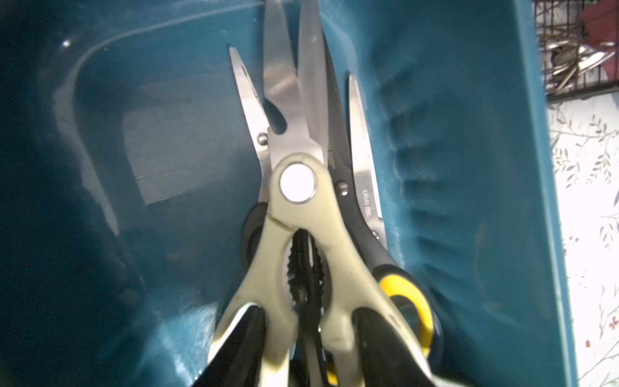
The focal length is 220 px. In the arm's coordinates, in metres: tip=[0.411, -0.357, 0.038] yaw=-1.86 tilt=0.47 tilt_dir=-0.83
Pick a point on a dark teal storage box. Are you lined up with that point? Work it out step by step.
Dark teal storage box: at (130, 172)
Where the gripper would land: (309, 316)
Gap right in the image: about -0.071 m
Gap up in the image: about 0.059 m
Image right, in the arm's axes = (cos(yaw), sin(yaw)) = (cos(-1.86), sin(-1.86)) = (-0.285, -0.958)
Image up, in the arm's axes = (-sin(yaw), cos(yaw)) = (0.958, -0.285)
Move = gap right * image right + gap up * image up = -0.071 * (-0.285, -0.958) + 0.059 * (0.958, -0.285) = (0.077, 0.051) m
Goal = tip + move = (0.411, -0.357) + (0.077, 0.051) = (0.488, -0.306) m
Distance to move = sqrt(0.077^2 + 0.051^2) = 0.092 m
Lined up (within 0.02 m)? 0.092 >= 0.02, so no
